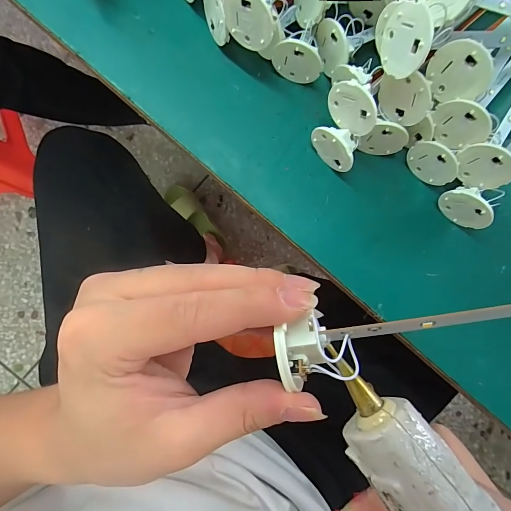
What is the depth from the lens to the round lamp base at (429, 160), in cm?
25.5
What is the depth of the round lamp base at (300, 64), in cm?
25.1
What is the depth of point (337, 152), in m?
0.240
